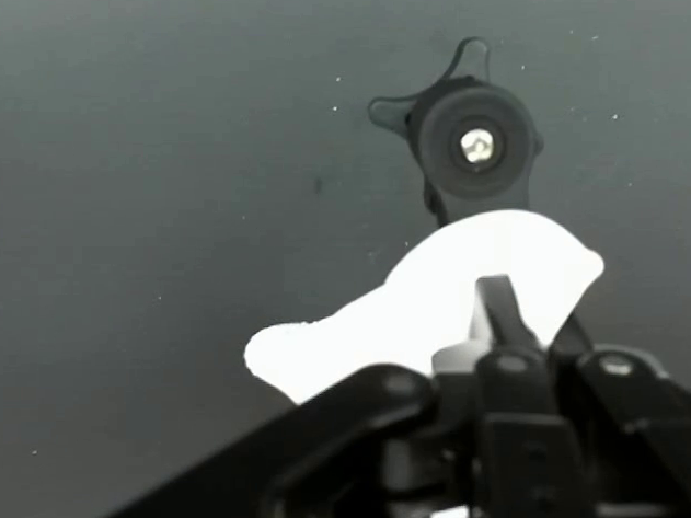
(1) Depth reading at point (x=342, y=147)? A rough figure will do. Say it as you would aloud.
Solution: Sixteen inches
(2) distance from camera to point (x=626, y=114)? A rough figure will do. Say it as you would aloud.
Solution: Fifteen inches
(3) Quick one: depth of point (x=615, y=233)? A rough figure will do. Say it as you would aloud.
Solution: Sixteen inches
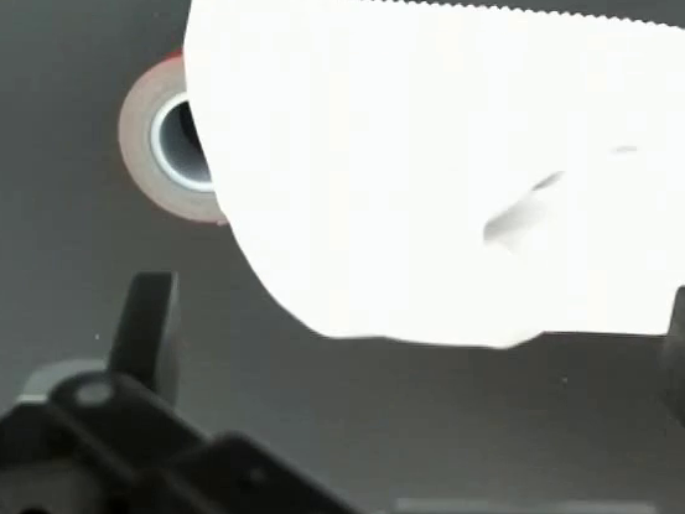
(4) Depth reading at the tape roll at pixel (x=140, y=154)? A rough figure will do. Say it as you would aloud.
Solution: Eleven inches
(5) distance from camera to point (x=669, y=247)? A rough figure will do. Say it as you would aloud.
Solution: Eleven inches
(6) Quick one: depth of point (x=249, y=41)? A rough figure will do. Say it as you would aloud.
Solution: Ten inches
